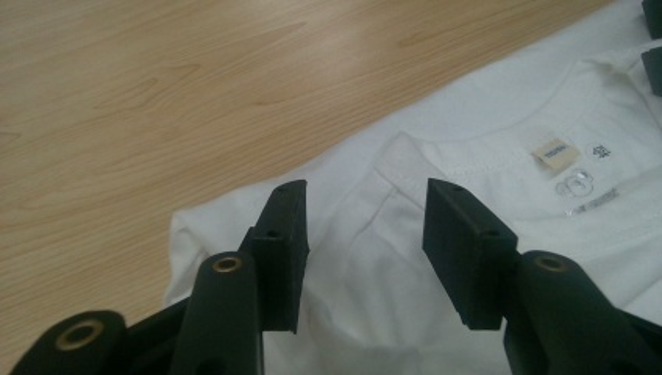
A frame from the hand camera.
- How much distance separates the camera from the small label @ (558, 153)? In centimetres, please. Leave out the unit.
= 14.5
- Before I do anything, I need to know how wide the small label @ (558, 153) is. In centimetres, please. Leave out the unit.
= 1.3
